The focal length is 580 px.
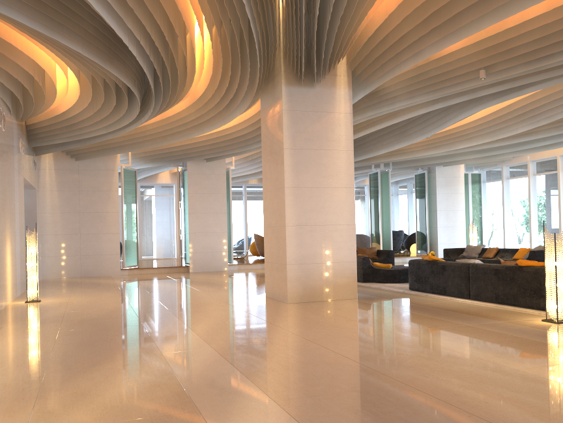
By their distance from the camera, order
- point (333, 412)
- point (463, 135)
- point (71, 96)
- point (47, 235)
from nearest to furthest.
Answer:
point (333, 412)
point (71, 96)
point (463, 135)
point (47, 235)

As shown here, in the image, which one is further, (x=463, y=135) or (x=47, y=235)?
(x=47, y=235)

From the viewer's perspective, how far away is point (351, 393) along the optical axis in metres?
3.92

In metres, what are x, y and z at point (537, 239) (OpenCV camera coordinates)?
(9.02, 1.00, 20.09)

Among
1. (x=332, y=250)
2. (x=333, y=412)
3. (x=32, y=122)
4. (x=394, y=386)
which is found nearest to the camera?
(x=333, y=412)

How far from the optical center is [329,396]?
12.7ft

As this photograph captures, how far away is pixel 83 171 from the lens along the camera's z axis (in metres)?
17.8

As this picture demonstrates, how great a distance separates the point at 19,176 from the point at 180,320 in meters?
7.01

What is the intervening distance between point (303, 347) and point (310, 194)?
13.8ft

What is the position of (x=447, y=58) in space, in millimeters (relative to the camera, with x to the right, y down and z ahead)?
(2703, -2478, 9378)

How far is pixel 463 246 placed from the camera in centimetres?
2164

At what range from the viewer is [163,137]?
14.9m

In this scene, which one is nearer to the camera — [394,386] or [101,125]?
[394,386]

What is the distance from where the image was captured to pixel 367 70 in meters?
9.49

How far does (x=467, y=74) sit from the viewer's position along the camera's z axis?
9514 millimetres

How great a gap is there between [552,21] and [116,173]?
44.6 ft

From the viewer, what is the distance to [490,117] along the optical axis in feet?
46.8

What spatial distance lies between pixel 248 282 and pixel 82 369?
344 inches

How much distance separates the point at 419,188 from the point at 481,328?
53.2 ft

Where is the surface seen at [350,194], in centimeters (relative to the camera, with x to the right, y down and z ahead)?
(116, -28, 972)

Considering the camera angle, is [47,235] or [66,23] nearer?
[66,23]

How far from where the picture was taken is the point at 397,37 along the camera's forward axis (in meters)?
7.98

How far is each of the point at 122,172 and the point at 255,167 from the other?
497 cm
